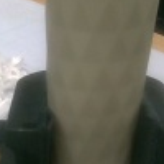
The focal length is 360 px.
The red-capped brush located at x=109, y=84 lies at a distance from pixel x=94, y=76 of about 0.4 cm.
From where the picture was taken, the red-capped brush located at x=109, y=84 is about 7.8 cm away.
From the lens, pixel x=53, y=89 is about 8.4 cm away.
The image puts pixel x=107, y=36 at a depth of 7.3 cm.
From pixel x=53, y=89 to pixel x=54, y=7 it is 2.0 cm.
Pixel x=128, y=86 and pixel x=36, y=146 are 2.4 cm apart.
